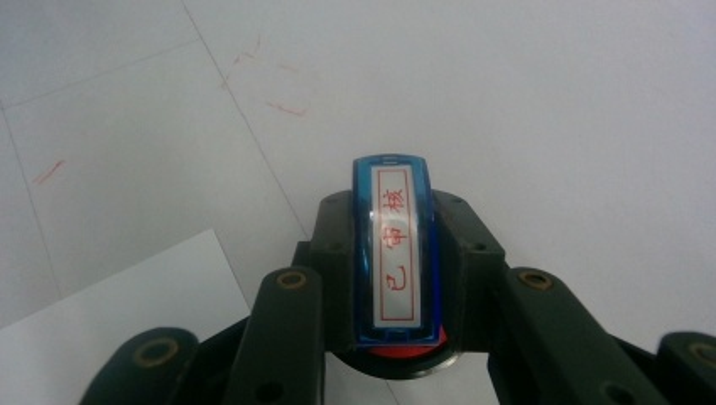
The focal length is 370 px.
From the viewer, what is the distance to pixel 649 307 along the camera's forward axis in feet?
0.498

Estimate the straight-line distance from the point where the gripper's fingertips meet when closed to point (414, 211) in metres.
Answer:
0.023

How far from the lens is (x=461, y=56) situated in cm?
19.1

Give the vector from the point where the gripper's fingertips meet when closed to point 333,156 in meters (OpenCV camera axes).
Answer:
(-0.020, -0.027, 0.053)

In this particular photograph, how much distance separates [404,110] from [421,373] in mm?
116

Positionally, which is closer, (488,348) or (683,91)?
(488,348)

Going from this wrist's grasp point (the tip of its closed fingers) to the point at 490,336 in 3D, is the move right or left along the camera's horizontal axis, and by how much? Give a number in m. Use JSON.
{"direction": "right", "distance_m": 0.019}

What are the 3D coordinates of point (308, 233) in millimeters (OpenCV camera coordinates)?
(-20, 13, 153)

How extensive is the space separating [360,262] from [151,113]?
13.5cm

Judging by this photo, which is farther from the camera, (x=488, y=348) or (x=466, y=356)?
(x=466, y=356)

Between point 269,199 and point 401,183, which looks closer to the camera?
point 401,183

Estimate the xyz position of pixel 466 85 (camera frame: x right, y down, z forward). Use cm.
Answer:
(5.5, -5.9, 18.5)

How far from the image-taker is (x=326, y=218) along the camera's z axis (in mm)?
91

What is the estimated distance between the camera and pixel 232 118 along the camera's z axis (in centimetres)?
16.9

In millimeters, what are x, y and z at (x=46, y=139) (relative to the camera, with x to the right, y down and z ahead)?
(-136, -27, 159)

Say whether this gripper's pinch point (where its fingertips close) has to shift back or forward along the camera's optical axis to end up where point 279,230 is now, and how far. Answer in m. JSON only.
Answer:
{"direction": "forward", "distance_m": 0.040}

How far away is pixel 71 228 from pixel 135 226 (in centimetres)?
2.5

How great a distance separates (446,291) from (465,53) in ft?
0.498

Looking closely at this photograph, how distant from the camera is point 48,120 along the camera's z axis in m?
0.162

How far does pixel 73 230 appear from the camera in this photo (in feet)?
0.480

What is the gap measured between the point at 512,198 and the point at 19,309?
7.94 inches

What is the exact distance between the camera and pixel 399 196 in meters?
0.092

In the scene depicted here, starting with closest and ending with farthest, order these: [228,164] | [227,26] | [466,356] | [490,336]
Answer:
[490,336]
[466,356]
[228,164]
[227,26]

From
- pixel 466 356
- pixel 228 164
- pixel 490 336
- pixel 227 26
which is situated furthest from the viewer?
pixel 227 26

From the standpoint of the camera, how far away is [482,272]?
0.245 ft

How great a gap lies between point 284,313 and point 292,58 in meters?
0.152

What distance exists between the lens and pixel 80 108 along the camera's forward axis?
16.5cm
